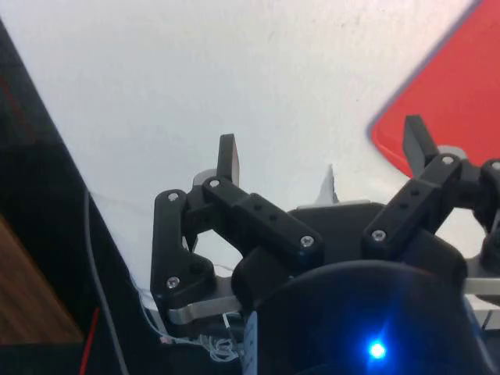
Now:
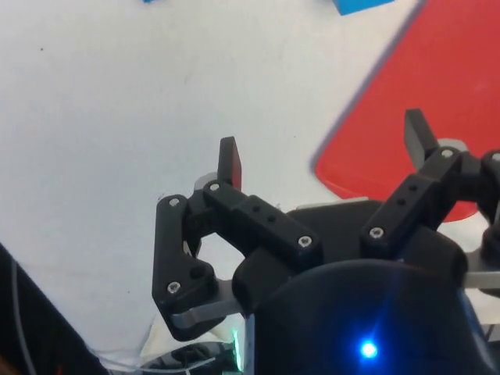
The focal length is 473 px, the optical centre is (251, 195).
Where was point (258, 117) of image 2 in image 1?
[328, 79]
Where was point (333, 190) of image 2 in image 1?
[387, 156]
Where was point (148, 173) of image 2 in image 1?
[221, 122]
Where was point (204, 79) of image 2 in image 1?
[286, 38]
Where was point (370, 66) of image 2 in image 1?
[437, 40]
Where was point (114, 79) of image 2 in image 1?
[208, 30]
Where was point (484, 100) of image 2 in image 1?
out of view
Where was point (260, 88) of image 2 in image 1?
[334, 52]
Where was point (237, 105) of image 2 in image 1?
[310, 66]
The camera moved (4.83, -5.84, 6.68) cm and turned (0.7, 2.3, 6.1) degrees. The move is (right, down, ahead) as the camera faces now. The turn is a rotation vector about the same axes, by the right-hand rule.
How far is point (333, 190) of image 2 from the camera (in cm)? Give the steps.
Same point in image 1: (387, 156)
Lens distortion: small
Without the rotation = (387, 156) rotated by (-0.7, -2.3, -6.1) degrees = (362, 149)
Parallax in y = 149 - 190 = -41 px
Pixels from centre = 149 - 195 = -46 px
Depth = (focal length * move down - pixels from centre * move ahead) / parallax = (473 * (-5.84) - (-46) * 6.68) / (-41) = (-2762.32 - (-307.28)) / (-41) = -2455.04 / (-41) = 59.9 cm
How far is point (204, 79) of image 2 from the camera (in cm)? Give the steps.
Same point in image 1: (286, 38)
Lens distortion: small
Without the rotation = (286, 38) rotated by (-0.7, -2.3, -6.1) degrees = (250, 43)
Parallax in x = 250 - 204 = 46 px
Pixels from centre = 250 - 251 = -1 px
Depth = (focal length * move right - pixels from centre * move ahead) / parallax = (473 * 4.83 - (-1) * 6.68) / 46 = (2284.59 - (-6.68)) / 46 = 2291.27 / 46 = 49.8 cm
